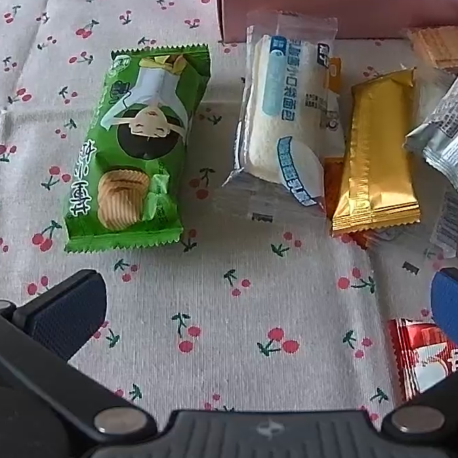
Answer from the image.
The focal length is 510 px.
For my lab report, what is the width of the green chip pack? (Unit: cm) 4.8
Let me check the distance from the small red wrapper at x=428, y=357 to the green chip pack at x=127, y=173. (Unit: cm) 15.8
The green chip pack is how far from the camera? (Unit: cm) 22.2
